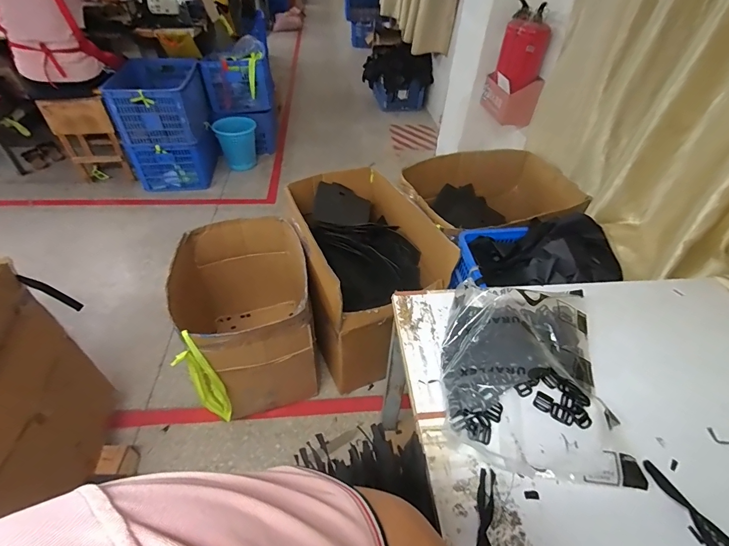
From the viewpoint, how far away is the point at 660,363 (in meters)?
0.644

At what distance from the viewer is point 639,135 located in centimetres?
103.1

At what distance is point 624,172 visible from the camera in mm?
1101

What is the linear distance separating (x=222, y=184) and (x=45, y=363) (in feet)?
5.575

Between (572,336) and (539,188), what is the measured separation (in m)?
1.095

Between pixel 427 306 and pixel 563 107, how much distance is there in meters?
1.314

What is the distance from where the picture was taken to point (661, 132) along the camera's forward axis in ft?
3.329

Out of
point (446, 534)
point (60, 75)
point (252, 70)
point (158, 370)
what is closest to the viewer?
point (446, 534)

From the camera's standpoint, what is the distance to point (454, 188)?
1.608m

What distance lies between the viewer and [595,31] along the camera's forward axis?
131.4cm

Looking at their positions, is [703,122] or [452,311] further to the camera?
[703,122]

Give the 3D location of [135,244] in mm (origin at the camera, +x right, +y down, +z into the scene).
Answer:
(-1177, -149, 1853)

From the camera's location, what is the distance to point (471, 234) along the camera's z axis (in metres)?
1.124

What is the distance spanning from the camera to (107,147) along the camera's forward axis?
2.116 metres

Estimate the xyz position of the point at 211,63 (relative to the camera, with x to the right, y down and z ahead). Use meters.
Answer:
(-0.921, -1.264, 2.168)

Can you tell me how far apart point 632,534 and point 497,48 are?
190.4 cm

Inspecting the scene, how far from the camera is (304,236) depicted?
1190 mm

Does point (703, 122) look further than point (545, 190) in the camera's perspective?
No

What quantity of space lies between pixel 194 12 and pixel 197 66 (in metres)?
0.425

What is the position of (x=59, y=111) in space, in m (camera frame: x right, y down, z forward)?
(-1.550, -0.822, 1.831)

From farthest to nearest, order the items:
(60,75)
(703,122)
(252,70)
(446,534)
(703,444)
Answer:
1. (252,70)
2. (60,75)
3. (703,122)
4. (703,444)
5. (446,534)

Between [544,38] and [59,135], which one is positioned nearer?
[544,38]

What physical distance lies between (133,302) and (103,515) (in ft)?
5.348
